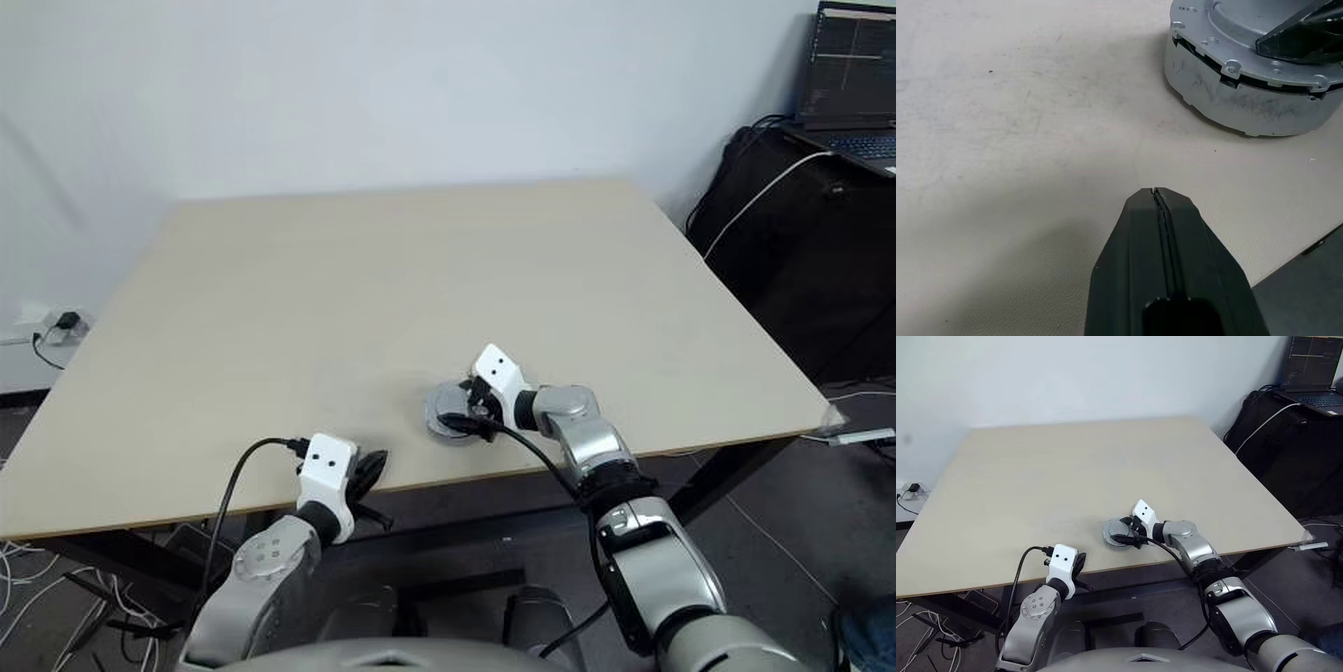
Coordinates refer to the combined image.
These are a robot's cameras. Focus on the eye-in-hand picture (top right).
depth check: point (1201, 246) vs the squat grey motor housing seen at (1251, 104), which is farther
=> squat grey motor housing seen at (1251, 104)
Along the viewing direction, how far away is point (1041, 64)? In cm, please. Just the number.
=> 18.2
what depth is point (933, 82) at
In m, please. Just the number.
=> 0.168
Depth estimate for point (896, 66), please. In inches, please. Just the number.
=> 6.9
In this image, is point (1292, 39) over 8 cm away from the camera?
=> Yes
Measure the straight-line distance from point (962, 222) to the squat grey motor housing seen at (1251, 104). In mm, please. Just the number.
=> 126
